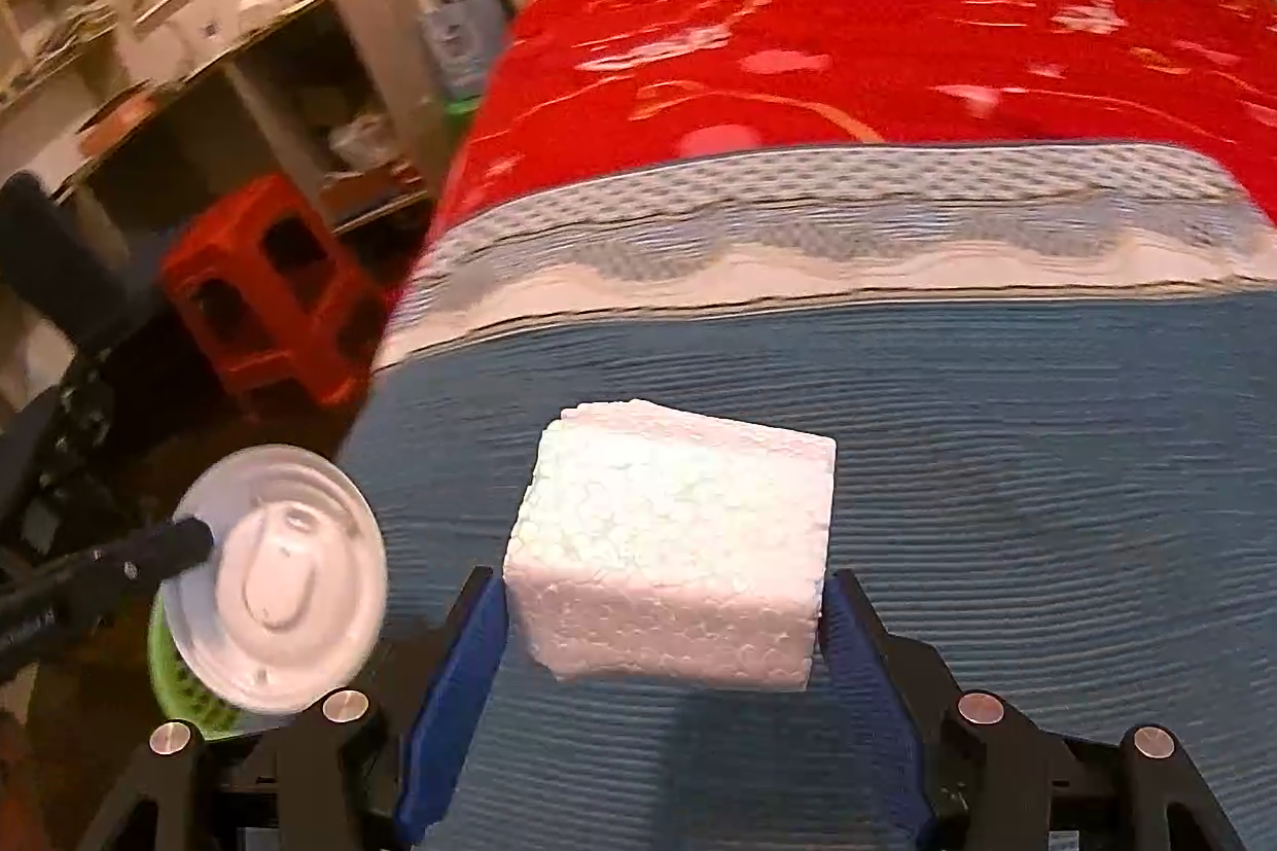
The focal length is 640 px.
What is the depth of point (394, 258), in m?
1.576
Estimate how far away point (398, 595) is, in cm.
25.8
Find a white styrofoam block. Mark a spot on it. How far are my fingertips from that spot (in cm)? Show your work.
Where the fingertips would meet: at (668, 593), depth ≈ 12.9 cm
White styrofoam block: at (675, 554), depth ≈ 11.6 cm
Forward = object depth - fingertip depth = 11.6 - 12.9 = -1.3 cm
Right of the fingertips ≈ 0.1 cm
Down from the fingertips ≈ -1.2 cm
Total distance = √(forward² + right² + down²) = √((-1.3)² + 0.1² + (-1.2)²) = 1.8 cm
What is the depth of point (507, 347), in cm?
35.6
